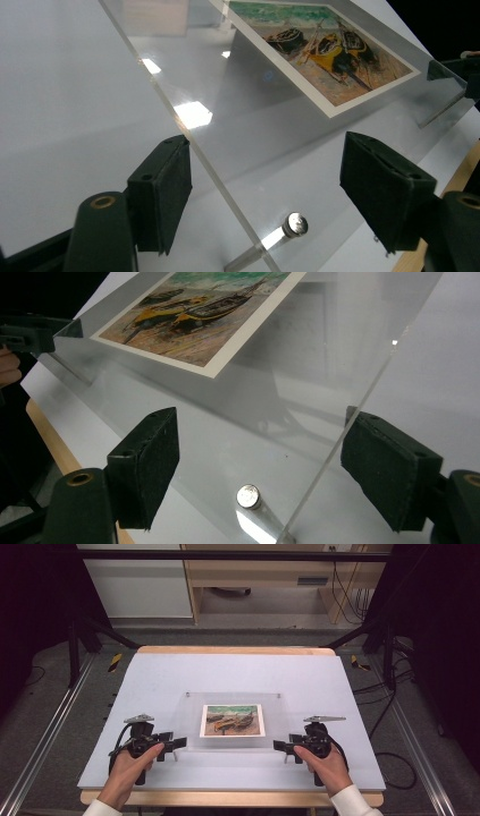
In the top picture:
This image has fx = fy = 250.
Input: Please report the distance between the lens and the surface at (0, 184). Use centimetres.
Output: The estimated depth of the surface at (0, 184) from the camera is 10.3 centimetres.
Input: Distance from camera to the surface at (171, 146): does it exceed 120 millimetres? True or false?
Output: false
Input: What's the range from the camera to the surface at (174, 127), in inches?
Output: The surface at (174, 127) sits 6.0 inches from the camera.
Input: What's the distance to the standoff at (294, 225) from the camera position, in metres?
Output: The z-distance from the camera to the standoff at (294, 225) is 0.082 metres.
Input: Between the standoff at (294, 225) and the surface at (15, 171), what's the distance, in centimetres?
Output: Going straight from the standoff at (294, 225) to the surface at (15, 171) covers 12.0 centimetres.
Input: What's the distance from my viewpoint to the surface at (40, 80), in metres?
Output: Looking through the camera, the surface at (40, 80) is about 0.128 metres away.
